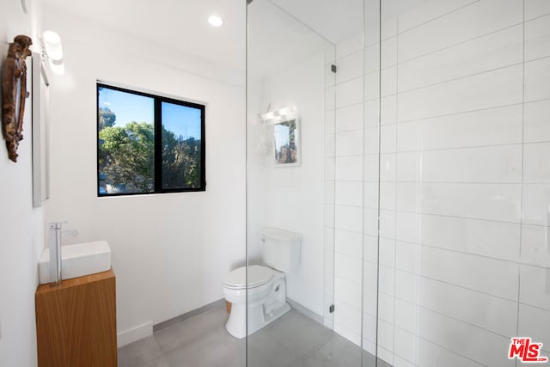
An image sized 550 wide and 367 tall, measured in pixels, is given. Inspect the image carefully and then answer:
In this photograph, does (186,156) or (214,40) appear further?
(186,156)

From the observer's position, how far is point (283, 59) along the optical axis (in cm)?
171

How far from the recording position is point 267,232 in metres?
1.77

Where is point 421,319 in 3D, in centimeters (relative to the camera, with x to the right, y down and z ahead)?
(95, 88, 154)

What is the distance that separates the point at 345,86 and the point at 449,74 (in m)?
0.61

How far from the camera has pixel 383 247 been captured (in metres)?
1.72

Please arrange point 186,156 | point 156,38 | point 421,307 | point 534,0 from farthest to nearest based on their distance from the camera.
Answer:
point 186,156, point 156,38, point 421,307, point 534,0

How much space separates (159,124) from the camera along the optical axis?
2242 millimetres

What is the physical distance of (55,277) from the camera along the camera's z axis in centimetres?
131

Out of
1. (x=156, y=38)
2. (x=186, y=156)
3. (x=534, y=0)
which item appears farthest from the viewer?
(x=186, y=156)

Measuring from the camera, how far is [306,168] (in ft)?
5.73

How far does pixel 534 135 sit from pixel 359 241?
43.0 inches

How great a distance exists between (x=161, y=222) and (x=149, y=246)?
0.23 metres

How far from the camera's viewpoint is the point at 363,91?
166cm

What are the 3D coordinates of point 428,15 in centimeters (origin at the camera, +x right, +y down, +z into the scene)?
(96, -105, 148)

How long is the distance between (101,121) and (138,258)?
1188mm

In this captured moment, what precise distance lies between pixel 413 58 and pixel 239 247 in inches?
90.9

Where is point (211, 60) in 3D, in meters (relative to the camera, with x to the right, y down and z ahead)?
(-0.64, -1.25, 2.40)

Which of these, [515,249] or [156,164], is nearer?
[515,249]

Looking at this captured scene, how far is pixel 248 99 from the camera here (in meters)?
1.73

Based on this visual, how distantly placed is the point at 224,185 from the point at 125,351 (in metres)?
1.61

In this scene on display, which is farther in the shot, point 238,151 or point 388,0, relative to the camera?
point 238,151

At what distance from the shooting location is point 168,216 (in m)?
2.20
